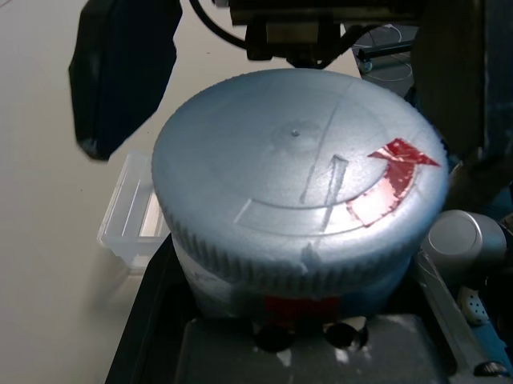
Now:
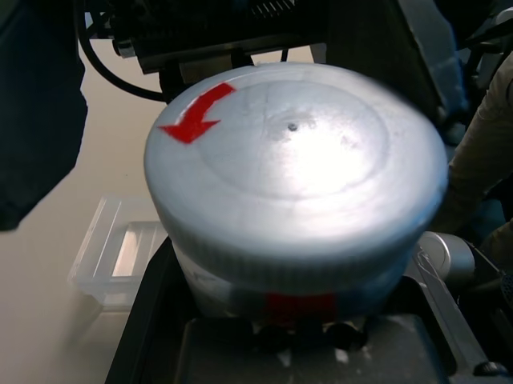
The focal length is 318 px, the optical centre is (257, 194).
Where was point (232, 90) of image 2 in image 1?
moved
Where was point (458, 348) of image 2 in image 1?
on the gripper
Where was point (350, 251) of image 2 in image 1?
moved
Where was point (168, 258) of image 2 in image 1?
on the gripper
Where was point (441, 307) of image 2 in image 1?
on the gripper
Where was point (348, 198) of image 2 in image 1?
moved
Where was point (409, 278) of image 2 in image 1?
on the gripper
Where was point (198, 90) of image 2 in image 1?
moved
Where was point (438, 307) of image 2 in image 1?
on the gripper
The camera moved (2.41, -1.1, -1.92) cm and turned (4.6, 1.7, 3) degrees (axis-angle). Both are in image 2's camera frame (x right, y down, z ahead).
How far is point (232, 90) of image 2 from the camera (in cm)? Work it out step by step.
Same point in image 1: it moved, so can't triangulate
Estimated depth ≈ 7.3 cm
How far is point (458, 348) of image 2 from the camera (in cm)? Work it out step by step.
Same point in image 1: it moves with the camera, so can't triangulate
Estimated depth ≈ 6.5 cm
